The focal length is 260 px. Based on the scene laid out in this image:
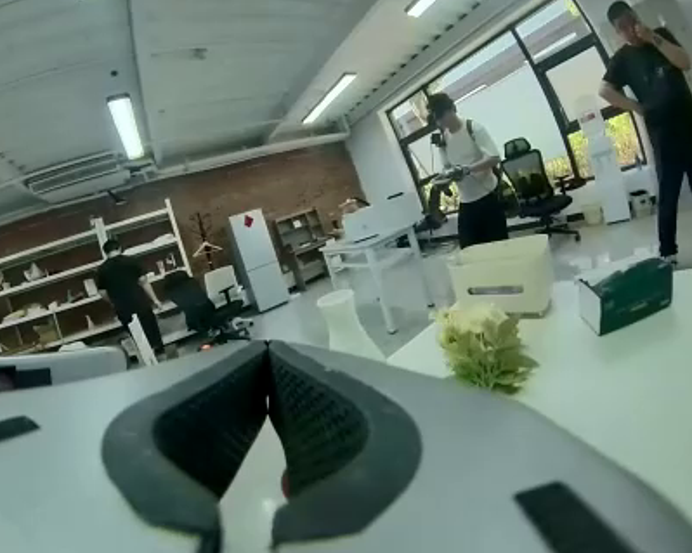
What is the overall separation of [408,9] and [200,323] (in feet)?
11.98

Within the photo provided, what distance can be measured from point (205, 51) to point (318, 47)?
1.27m

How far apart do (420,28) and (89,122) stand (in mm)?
4062

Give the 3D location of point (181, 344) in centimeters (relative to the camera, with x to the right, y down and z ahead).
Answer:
(-204.3, 97.5, 297.4)

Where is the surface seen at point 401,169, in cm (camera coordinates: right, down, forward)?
(103.2, -181.2, 441.4)

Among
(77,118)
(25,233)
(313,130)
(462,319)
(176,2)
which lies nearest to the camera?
(462,319)

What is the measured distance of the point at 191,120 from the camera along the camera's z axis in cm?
249.5

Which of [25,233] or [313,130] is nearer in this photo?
[25,233]

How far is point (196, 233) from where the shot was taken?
344.1cm

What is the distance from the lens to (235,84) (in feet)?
7.20

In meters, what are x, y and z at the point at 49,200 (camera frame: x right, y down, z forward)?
(-3.897, -0.814, 1.960)

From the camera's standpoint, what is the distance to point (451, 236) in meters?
4.22

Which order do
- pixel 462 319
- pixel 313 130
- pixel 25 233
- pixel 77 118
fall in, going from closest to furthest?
pixel 462 319
pixel 77 118
pixel 25 233
pixel 313 130

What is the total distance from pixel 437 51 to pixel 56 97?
460.2cm

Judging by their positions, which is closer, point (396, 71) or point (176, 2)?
point (176, 2)

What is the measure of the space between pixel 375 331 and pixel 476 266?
1874 mm

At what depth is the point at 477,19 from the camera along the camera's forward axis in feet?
7.65

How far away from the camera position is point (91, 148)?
6.203 ft

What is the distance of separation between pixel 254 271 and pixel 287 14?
3087 millimetres

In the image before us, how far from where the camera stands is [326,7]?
5.238 ft

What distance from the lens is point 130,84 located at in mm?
1375

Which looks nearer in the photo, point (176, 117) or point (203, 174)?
point (176, 117)

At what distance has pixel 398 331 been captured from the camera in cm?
226.2
